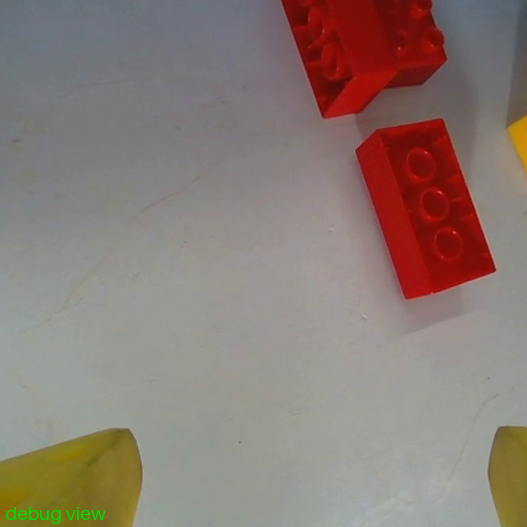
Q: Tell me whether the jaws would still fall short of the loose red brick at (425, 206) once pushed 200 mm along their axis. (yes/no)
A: No
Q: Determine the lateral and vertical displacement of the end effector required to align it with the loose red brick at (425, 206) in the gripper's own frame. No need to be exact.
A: 42 mm right, then 14 mm up
